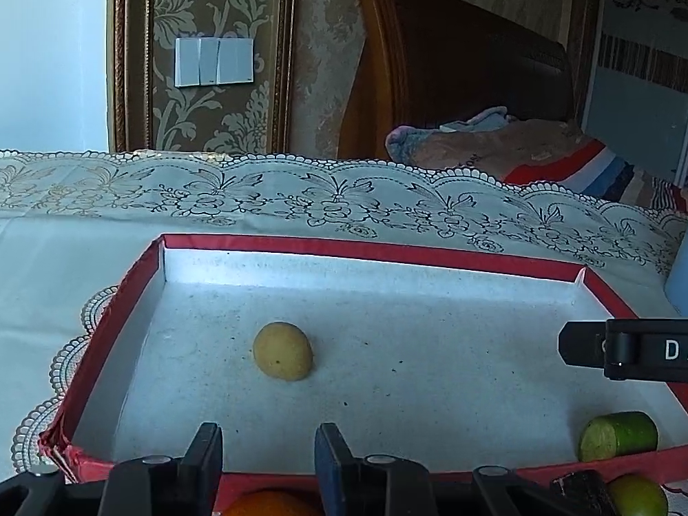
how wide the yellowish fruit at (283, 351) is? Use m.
~0.03 m.
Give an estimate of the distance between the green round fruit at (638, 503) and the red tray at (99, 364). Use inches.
~10 in.
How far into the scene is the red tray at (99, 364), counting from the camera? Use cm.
~23 cm.
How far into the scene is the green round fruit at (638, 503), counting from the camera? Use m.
~0.17 m.
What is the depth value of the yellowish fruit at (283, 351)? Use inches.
~10 in.
